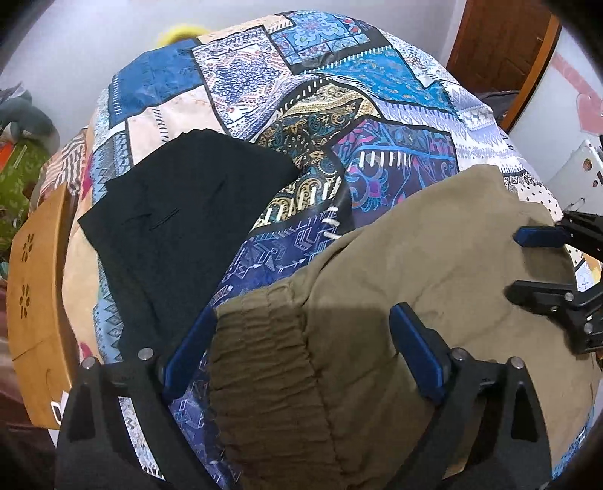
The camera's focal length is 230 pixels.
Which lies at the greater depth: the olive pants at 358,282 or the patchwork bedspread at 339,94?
That's the patchwork bedspread.
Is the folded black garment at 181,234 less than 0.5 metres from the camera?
yes
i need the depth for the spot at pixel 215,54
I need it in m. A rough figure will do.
Somewhere near 0.33 metres.
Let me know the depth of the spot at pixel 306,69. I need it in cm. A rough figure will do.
The depth is 36 centimetres.
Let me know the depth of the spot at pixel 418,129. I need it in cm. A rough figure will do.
Approximately 21 centimetres.
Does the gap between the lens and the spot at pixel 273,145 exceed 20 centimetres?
yes
